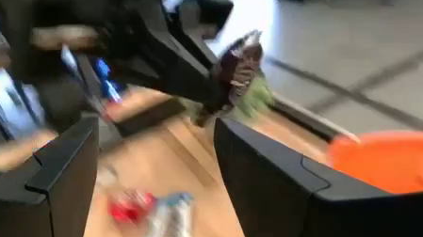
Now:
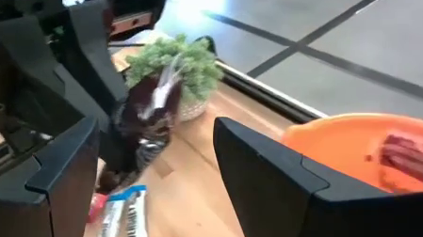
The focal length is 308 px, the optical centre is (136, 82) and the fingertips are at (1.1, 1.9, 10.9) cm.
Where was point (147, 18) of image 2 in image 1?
[213, 30]
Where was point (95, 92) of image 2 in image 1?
[198, 57]
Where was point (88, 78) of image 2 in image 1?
[191, 49]
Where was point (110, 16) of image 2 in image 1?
[198, 17]
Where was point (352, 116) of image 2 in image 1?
[399, 132]
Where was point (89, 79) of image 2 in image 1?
[192, 49]
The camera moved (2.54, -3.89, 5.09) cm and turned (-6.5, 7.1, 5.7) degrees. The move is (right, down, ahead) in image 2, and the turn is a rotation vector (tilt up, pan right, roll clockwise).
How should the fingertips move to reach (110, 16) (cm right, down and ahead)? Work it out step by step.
Same point in image 1: (198, 17)
Lens distortion: small
Without the rotation = (198, 17) rotated by (6.5, -7.1, -5.7) degrees = (152, -23)
Parallax in x = 152 - 110 = 42 px
Pixels from centre = 152 - 136 = 16 px
Depth = (focal length × move right - pixels from centre × move ahead) / parallax = (308 × 2.54 - 16 × 5.09) / 42 = (782.32 - 81.44) / 42 = 700.88 / 42 = 16.7 cm
Right of the camera = (x - centre x) × depth / focal length = (110 - 136) × 16.7 / 308 = -1.4 cm
Down from the camera = (y - centre y) × depth / focal length = (16 - 82) × 16.7 / 308 = -3.6 cm
From the fingertips = (right, down, depth) - fingertips = (-1.4, -3.6, 16.7) - (1.1, 1.9, 10.9) = (-2.5, -5.5, 5.8) cm
Between the fingers? no
